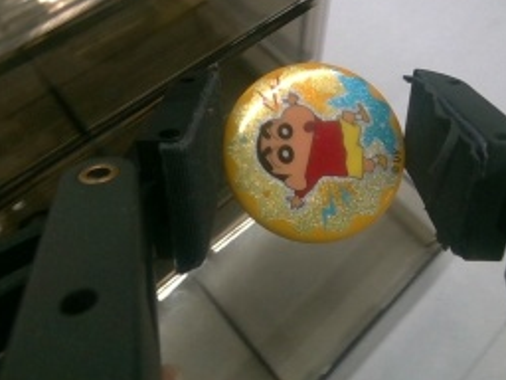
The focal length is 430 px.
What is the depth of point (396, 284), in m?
0.153
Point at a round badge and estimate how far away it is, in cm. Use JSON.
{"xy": [313, 137], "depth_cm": 9.3}
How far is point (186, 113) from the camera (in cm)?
8.4
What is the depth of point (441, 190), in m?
0.089
